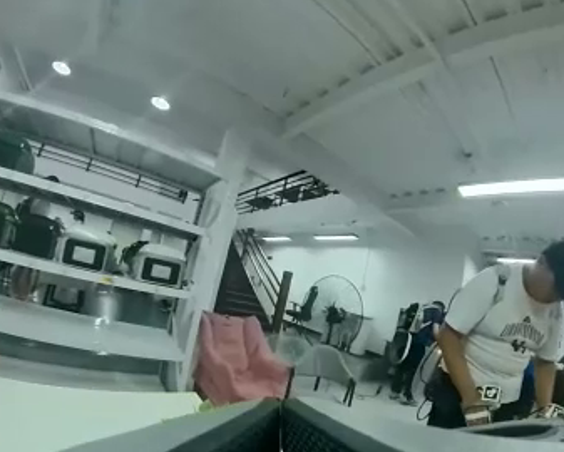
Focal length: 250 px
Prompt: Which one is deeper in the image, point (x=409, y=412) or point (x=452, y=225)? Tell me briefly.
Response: point (x=452, y=225)

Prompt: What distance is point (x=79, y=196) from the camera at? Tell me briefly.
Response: Depth: 1.2 metres.

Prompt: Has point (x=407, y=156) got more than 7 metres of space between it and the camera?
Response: Nope

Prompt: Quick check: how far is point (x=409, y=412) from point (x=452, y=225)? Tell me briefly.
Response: Roughly 3.3 metres.

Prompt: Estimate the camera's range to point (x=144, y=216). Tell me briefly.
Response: 1.4 metres or so.

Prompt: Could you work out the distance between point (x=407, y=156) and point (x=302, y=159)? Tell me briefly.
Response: Looks like 1.2 metres.

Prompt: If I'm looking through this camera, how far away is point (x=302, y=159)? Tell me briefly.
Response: Looks like 3.0 metres.

